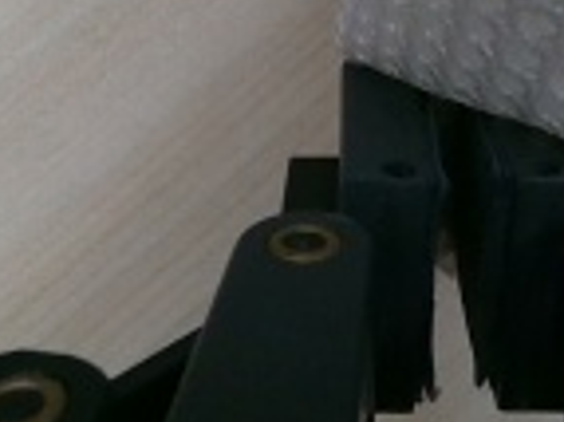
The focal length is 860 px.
In terms of distance to the camera, between the spot at (502,100) and the spot at (285,329) the larger belongs to the spot at (502,100).
The spot at (356,270) is at a depth of 7.1cm.
Going straight from the spot at (242,128) to the spot at (84,120) covers 2.5cm.
When the spot at (510,234) and the spot at (84,120) are compared by distance to the camera, the closer is the spot at (510,234).
The actual distance between the spot at (356,270) and the spot at (502,100) is close to 3.2cm.
The z-distance from the camera to the spot at (498,179) is 8.1cm.
The estimated depth of the spot at (242,128) from the camera is 14.0cm.
Going straight from the spot at (498,179) to the spot at (510,234) covers 0.5cm.
